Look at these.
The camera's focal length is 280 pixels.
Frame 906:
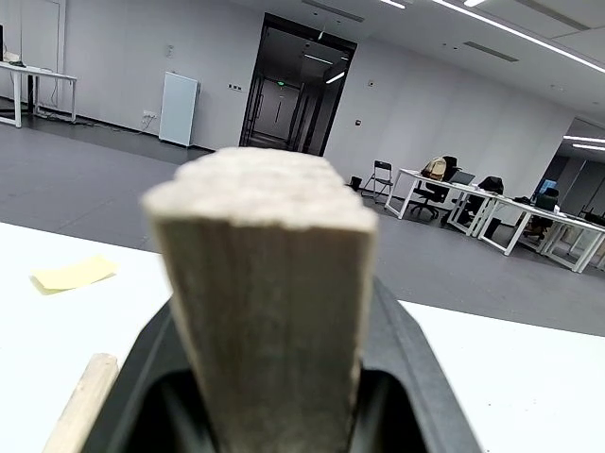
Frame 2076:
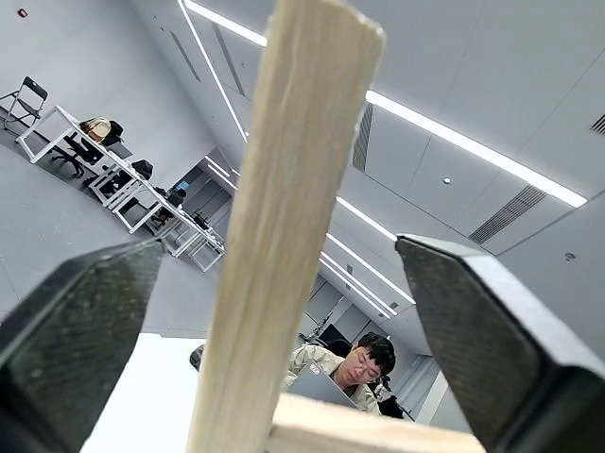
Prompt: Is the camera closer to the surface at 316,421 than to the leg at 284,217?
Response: no

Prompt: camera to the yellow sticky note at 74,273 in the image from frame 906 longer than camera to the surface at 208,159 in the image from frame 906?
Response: yes

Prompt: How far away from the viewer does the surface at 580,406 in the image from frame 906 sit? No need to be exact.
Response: 0.37 m

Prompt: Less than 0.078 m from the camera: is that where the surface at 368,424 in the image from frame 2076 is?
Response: no

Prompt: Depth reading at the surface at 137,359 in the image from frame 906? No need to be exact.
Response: 0.06 m

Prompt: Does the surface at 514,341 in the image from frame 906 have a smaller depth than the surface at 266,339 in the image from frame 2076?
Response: no

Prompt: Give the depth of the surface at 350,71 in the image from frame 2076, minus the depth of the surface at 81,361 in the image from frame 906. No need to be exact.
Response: -0.19 m

